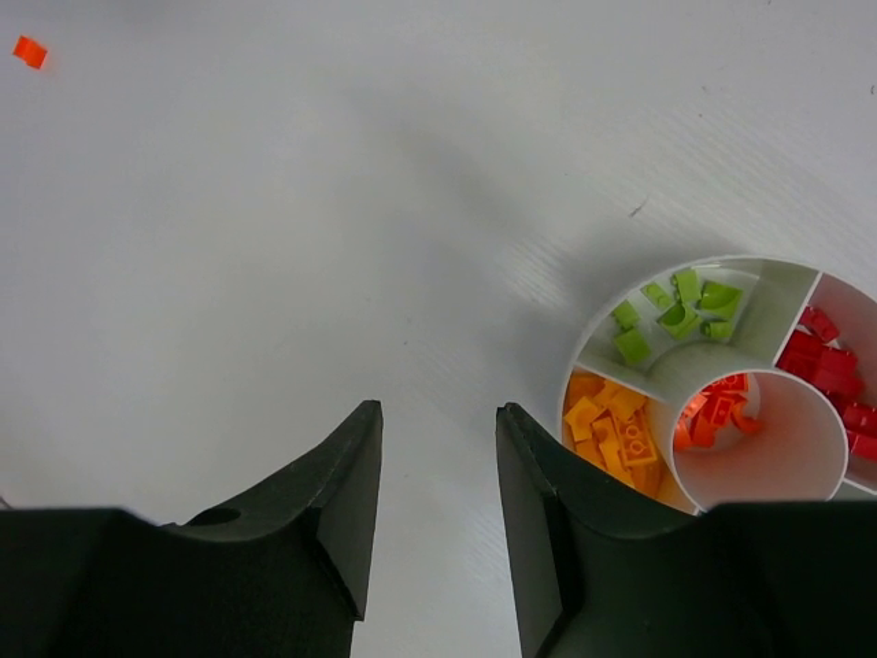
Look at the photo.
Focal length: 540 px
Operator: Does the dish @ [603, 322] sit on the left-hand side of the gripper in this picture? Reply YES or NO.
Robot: NO
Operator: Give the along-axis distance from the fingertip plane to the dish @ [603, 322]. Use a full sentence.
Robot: The forward distance from the fingertips along the approach axis to the dish @ [603, 322] is 0.116 m.
